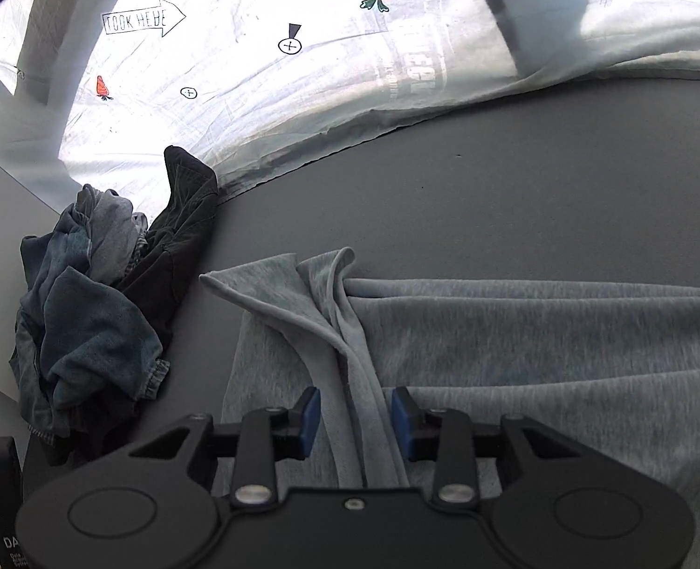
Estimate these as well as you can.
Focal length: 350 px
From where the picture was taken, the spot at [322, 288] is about 193 millimeters away.
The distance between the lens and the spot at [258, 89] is 400 millimeters.
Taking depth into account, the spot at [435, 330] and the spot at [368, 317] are 36 millimeters apart.
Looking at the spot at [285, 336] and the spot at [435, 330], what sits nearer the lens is the spot at [435, 330].
